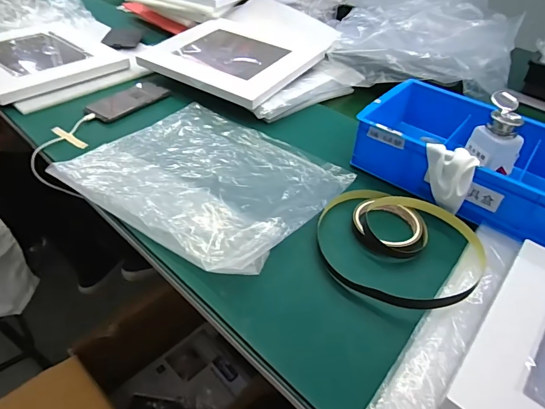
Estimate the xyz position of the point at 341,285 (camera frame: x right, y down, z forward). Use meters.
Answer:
(0.079, 0.091, 0.446)

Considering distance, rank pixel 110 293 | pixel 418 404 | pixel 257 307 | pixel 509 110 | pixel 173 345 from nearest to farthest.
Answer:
pixel 418 404 < pixel 257 307 < pixel 509 110 < pixel 173 345 < pixel 110 293

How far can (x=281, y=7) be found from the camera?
92.8 cm

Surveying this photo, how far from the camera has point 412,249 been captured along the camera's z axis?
493 mm

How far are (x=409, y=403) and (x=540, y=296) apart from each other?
0.20 metres

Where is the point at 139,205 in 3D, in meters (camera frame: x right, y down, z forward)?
(-0.169, 0.000, 0.504)

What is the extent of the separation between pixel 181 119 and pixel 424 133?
1.409 ft

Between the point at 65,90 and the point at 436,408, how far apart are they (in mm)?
764

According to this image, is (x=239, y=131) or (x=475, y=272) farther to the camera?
(x=239, y=131)

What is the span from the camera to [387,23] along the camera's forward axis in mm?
756

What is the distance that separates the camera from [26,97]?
0.70 m

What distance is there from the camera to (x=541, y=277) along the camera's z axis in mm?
424

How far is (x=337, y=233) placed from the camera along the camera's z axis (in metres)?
0.50

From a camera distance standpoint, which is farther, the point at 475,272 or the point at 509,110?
the point at 509,110

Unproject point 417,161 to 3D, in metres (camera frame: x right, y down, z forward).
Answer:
(0.206, -0.061, 0.546)

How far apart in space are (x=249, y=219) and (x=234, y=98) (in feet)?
0.91

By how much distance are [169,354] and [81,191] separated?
67.0cm

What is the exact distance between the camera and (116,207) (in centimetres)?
50.0

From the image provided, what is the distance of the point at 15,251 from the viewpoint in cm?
85.0

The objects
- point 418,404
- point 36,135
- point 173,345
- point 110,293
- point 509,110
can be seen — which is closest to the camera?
point 418,404

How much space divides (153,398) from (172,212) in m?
0.69

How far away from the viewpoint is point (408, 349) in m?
0.38

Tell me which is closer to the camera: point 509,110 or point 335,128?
point 509,110
